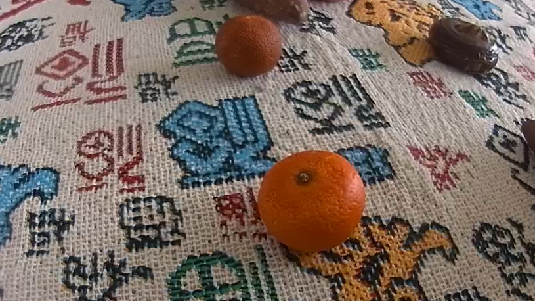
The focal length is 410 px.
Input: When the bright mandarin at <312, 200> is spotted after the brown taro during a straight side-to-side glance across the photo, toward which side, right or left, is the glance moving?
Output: left
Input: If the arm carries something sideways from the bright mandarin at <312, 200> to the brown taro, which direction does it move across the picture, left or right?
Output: right
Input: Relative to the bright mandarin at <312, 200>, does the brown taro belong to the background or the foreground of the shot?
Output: the background
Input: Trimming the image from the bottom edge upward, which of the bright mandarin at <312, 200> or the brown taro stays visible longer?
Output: the brown taro
